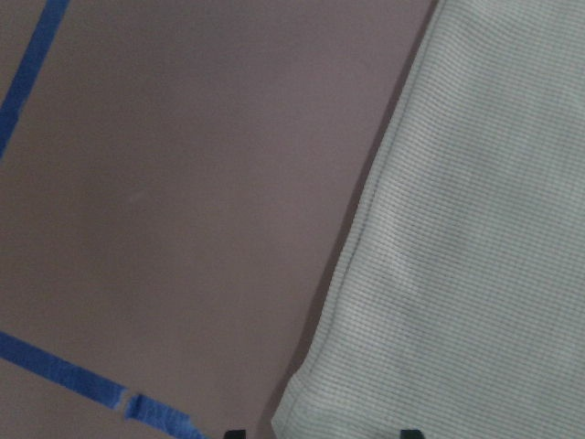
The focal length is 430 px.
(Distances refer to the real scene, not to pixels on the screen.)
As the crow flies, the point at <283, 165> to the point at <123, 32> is 3.5 in.
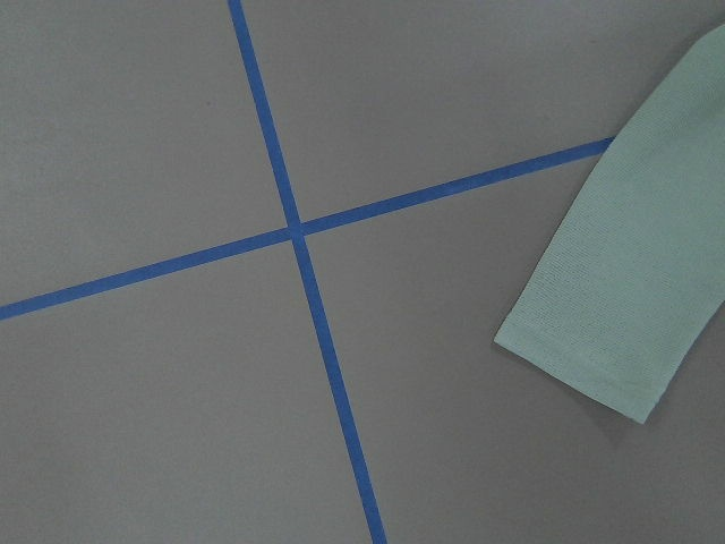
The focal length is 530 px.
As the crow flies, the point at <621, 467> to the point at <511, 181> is 8.7 in.
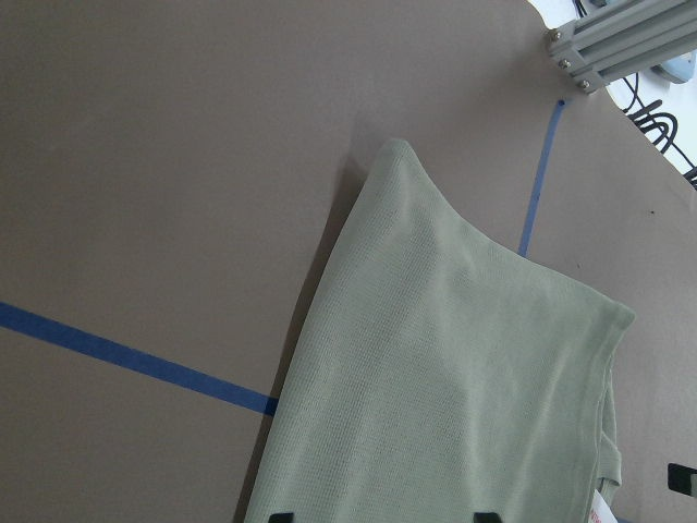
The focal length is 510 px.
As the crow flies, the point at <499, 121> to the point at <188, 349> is 12.3 in.
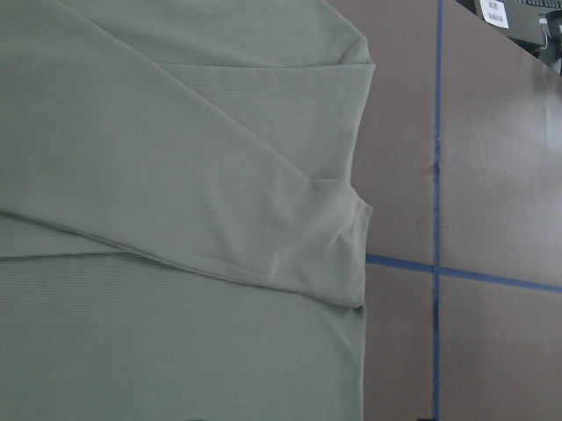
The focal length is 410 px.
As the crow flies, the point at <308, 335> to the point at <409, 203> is 8.1 in.
